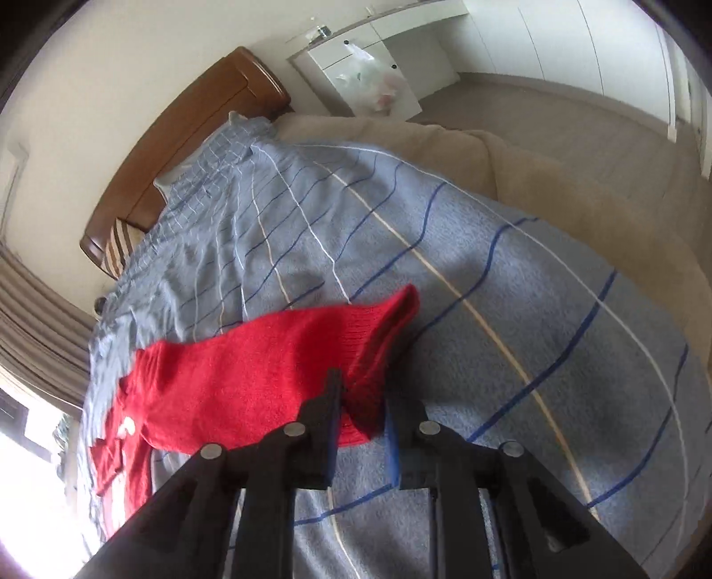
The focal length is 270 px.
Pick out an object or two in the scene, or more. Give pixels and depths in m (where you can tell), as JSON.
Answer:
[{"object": "striped pillow", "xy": [118, 250]}, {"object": "white cabinet", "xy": [405, 98], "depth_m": 1.222}, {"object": "blanket", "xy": [512, 312], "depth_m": 0.099}, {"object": "sleeve", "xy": [383, 339], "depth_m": 0.124}, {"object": "sweater", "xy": [249, 379], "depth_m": 0.172}, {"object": "beige cover", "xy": [556, 178], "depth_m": 0.162}]

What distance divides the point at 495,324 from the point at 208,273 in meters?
0.369

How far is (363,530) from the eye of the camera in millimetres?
88

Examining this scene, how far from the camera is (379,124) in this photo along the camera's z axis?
1.344ft

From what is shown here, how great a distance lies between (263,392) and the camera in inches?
6.23

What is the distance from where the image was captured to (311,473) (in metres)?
0.063

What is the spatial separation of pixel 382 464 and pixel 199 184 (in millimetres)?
1423

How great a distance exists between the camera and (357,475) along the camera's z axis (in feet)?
0.347

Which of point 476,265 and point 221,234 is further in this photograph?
point 221,234

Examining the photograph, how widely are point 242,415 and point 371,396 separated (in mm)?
106

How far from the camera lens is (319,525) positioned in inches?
4.05

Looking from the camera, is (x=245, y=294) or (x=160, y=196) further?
(x=160, y=196)

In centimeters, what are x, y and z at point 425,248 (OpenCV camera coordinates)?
(3.8, -3.3, 15.2)

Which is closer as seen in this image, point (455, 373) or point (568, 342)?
point (568, 342)

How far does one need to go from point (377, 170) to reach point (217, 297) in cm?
23.4

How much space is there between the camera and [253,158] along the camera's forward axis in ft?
2.047

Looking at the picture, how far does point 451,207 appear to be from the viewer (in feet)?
0.441

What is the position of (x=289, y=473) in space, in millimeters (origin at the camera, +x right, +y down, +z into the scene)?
(-19, 44, 61)
